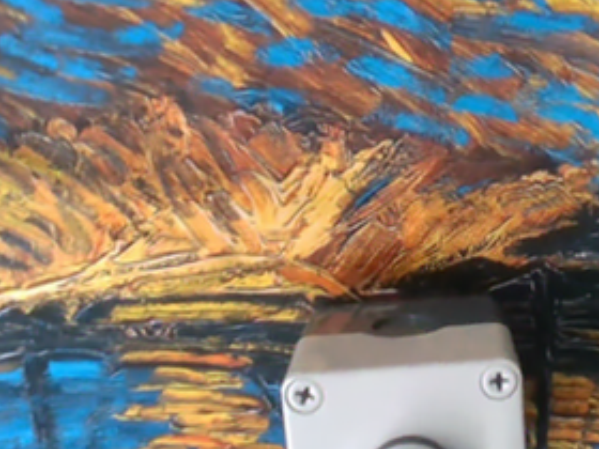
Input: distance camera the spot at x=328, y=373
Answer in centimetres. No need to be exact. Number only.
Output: 30
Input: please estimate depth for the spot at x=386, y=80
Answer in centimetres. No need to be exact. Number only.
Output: 36
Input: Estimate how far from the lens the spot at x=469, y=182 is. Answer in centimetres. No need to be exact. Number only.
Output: 36
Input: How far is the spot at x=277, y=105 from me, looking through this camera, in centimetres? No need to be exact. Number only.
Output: 36
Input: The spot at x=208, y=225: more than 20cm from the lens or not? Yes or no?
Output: yes
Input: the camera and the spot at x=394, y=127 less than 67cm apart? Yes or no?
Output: yes
